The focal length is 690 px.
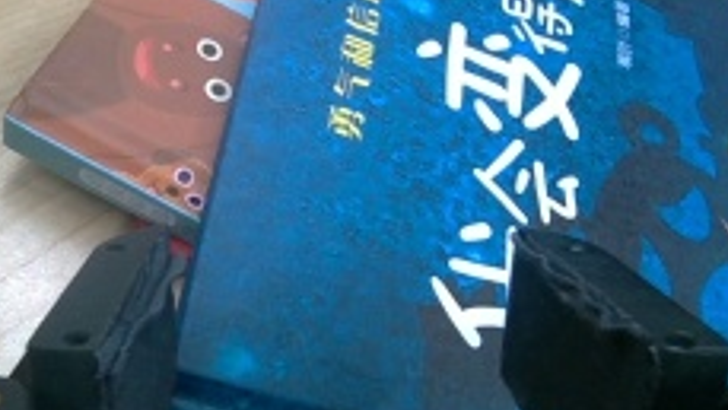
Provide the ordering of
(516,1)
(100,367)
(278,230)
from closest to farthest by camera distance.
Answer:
(100,367)
(278,230)
(516,1)

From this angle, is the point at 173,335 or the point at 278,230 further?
the point at 278,230

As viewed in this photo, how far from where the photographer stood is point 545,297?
0.296 ft

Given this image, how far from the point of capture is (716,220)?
17.0 cm

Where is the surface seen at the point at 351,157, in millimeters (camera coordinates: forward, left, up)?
(135, 3, 9)

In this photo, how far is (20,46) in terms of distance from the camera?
0.149 metres

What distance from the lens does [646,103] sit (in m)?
0.179

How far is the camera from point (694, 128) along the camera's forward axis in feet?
0.597

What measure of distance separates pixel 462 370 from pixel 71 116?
84 millimetres

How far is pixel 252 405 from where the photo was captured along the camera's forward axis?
4.12 inches

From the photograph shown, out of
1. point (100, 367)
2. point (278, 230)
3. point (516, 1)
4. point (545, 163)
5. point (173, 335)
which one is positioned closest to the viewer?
point (100, 367)

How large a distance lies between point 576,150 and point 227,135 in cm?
7.9

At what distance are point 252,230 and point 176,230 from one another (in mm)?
18

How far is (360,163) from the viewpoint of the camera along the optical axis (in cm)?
13.6

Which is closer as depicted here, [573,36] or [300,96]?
[300,96]

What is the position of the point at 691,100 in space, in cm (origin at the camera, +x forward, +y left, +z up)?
(18.7, -8.0, 2.5)

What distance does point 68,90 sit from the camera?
12.6 centimetres

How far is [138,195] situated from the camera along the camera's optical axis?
0.124 m

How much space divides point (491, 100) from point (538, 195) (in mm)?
24

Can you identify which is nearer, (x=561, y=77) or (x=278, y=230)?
(x=278, y=230)

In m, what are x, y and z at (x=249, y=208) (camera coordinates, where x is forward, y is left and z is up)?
(0.122, 0.021, -0.001)

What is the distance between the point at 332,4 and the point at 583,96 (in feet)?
0.206

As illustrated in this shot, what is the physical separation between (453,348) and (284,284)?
3.1cm
